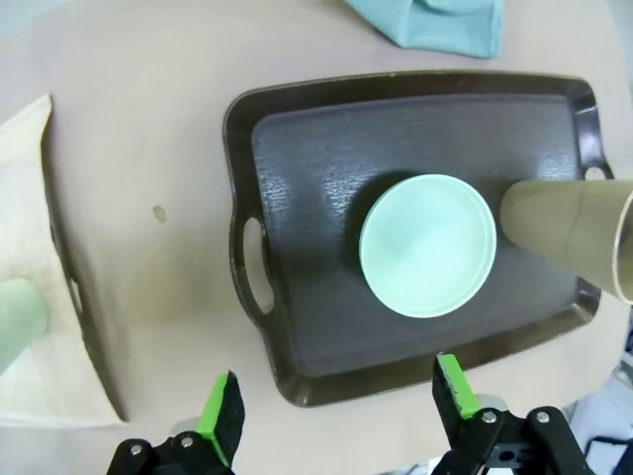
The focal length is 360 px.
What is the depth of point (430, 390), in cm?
38.2
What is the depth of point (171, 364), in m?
0.315
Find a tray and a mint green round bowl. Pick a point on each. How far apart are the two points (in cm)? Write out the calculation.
Tray: pixel (315, 148), depth ~ 29.5 cm
Mint green round bowl: pixel (429, 233), depth ~ 30.7 cm
Difference in the image plane ~ 12.4 cm
Depth difference = 30.7 - 29.5 = 1.2 cm
Distance = sqrt(difference in the image plane**2 + depth difference**2) = sqrt(12.4**2 + 1.2**2) = 12.5 cm
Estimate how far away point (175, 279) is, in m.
0.298
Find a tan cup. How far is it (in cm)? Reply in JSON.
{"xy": [577, 223], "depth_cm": 21.2}
